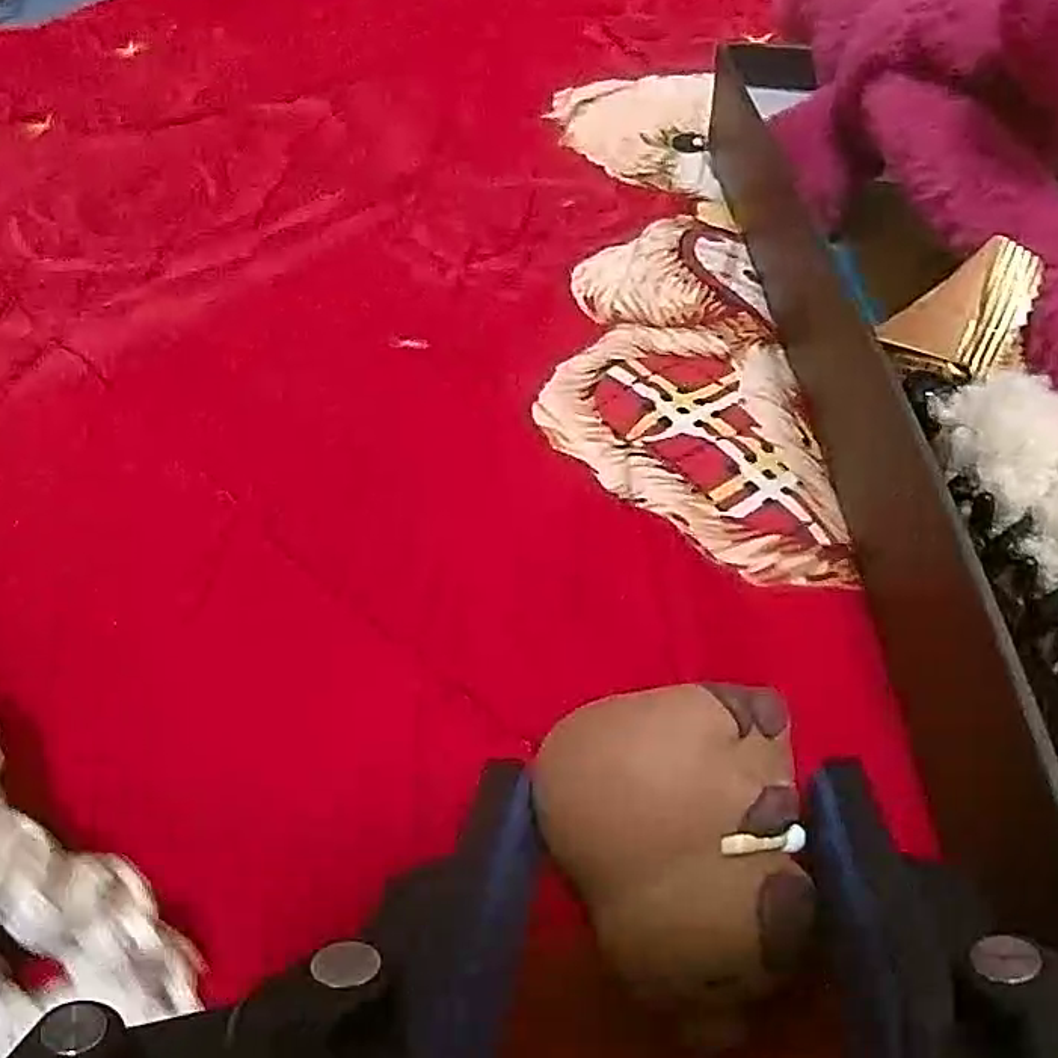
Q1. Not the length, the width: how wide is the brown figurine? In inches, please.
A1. 1.1 inches.

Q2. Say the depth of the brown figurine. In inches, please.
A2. 4.2 inches.

